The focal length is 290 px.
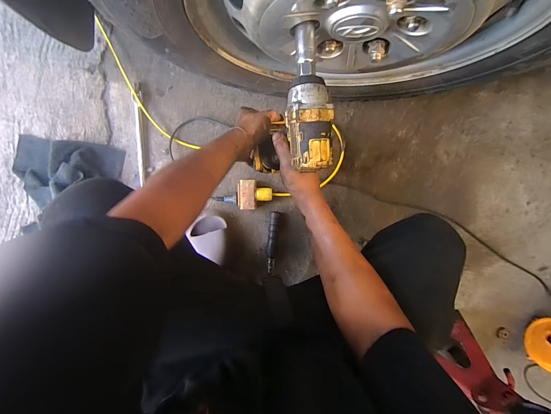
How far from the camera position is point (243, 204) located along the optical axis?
0.731m

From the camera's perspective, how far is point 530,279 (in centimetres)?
85.8

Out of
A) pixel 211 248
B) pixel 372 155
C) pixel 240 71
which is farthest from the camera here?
pixel 372 155

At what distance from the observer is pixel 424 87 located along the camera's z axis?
0.557 m

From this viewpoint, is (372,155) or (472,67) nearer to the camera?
(472,67)

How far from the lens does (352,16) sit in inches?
14.07

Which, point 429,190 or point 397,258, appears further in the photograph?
point 429,190

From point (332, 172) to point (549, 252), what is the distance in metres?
0.700

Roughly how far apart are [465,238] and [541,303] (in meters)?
0.348

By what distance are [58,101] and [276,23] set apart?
634 mm

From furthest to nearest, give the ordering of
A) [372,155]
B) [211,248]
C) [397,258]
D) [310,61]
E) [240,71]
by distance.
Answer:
[372,155] > [211,248] > [240,71] > [397,258] > [310,61]

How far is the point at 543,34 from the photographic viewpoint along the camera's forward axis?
1.184ft

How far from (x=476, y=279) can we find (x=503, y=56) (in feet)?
2.090

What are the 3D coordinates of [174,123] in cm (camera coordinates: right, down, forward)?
(-26.2, -21.6, 74.6)

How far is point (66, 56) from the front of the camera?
69.9cm

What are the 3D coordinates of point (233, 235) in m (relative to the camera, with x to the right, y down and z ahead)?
(-0.113, 0.076, 0.768)

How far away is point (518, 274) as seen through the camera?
2.801ft

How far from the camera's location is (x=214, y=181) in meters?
0.405

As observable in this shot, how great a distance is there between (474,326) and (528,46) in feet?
2.525

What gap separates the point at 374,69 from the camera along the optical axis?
48.5 centimetres

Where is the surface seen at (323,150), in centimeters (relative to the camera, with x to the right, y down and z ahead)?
(6.4, -7.6, 38.5)

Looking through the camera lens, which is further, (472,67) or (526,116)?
(526,116)

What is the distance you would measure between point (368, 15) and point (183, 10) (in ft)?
0.744
